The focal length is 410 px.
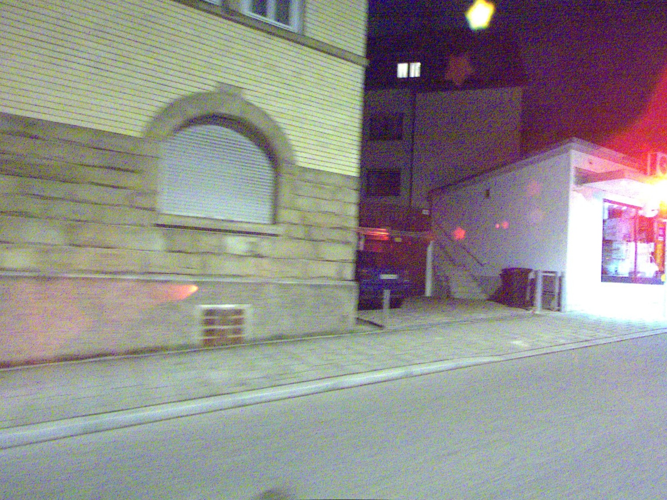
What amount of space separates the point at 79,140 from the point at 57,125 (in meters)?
0.27

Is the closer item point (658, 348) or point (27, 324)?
point (27, 324)

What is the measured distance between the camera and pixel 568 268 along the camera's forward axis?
10.5 metres

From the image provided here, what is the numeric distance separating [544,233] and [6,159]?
11418mm

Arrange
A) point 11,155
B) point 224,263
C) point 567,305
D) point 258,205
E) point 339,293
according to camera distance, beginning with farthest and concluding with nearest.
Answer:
point 567,305, point 339,293, point 258,205, point 224,263, point 11,155

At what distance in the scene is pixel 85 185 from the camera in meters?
5.28

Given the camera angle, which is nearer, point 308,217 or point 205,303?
point 205,303

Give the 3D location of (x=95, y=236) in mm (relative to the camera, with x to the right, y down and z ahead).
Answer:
(-3036, -162, 5348)

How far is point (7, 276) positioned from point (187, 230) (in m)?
2.07

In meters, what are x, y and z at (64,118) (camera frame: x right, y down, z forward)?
(-3.34, -1.57, 5.24)

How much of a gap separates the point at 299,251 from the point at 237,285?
1133mm

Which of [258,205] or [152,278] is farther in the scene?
[258,205]

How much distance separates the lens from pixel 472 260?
1457cm

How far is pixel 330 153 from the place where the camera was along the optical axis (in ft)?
23.2

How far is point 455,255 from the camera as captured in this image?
621 inches

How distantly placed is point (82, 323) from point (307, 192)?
359 centimetres

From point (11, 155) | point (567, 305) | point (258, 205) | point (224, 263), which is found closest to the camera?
point (11, 155)

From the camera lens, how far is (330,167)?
7.01 metres

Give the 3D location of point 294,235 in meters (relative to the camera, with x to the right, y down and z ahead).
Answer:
(-0.62, -0.23, 6.68)

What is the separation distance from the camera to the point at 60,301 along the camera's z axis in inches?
202

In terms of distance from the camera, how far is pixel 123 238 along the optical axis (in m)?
5.53

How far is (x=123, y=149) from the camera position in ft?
18.0

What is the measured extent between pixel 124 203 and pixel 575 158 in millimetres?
10570
